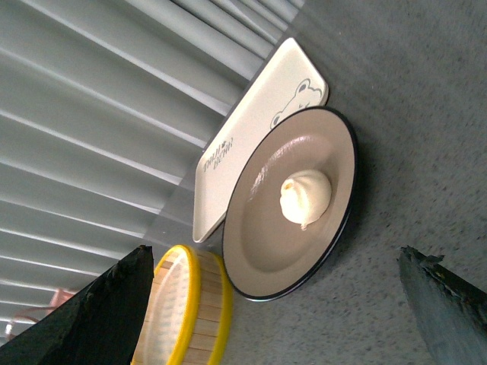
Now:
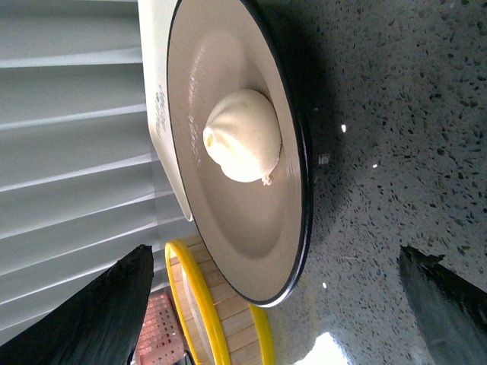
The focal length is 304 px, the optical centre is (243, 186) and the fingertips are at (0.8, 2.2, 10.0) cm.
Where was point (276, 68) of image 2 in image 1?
[353, 169]
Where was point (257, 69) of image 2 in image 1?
[333, 166]
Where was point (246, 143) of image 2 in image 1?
[310, 198]
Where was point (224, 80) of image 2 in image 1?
[303, 162]
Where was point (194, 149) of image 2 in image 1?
[252, 190]
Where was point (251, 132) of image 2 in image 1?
[316, 194]
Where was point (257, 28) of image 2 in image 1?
[351, 147]
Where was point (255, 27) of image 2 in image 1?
[350, 146]
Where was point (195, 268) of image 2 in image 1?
[198, 271]
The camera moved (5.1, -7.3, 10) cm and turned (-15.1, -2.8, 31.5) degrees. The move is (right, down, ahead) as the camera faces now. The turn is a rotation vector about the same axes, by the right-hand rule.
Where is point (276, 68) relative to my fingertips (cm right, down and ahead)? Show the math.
In image 1: (353, 169)
Lens distortion: small
Corrected for the turn = (353, 169) rotated by (15.1, 2.8, -31.5) degrees = (328, 22)
Parallax in x = 328 − 276 = 52 px
Pixels from centre = 328 − 243 = 85 px
Depth = (focal length × move right − pixels from centre × move ahead) / parallax = (304 × 5.1 − 85 × 10) / 52 = (1550.4 − 850) / 52 = 700.4 / 52 = 13.5 cm
Right of the camera = (x − centre x) × depth / focal length = (276 − 243) × 13.5 / 304 = 1.5 cm
Down from the camera = (y − centre y) × depth / focal length = (68 − 186) × 13.5 / 304 = -5.2 cm
From the fingertips = (right, down, depth) − fingertips = (1.5, -5.2, 13.5) − (0.8, 2.2, 10.0) = (0.7, -7.4, 3.5) cm
Is that point where the fingertips would close? no
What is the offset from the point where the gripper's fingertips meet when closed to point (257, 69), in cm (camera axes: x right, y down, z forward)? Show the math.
In image 1: (333, 166)
Lens distortion: small
Corrected for the turn = (333, 166) rotated by (15.1, 2.8, -31.5) degrees = (307, 31)
Parallax in x = 307 − 257 = 50 px
Pixels from centre = 307 − 243 = 64 px
Depth = (focal length × move right − pixels from centre × move ahead) / parallax = (304 × 5.1 − 64 × 10) / 50 = (1550.4 − 640) / 50 = 910.4 / 50 = 18.2 cm
Right of the camera = (x − centre x) × depth / focal length = (257 − 243) × 18.2 / 304 = 0.8 cm
Down from the camera = (y − centre y) × depth / focal length = (69 − 186) × 18.2 / 304 = -7.0 cm
From the fingertips = (right, down, depth) − fingertips = (0.8, -7.0, 18.2) − (0.8, 2.2, 10.0) = (0.0, -9.2, 8.2) cm
Is that point where the fingertips would close? no
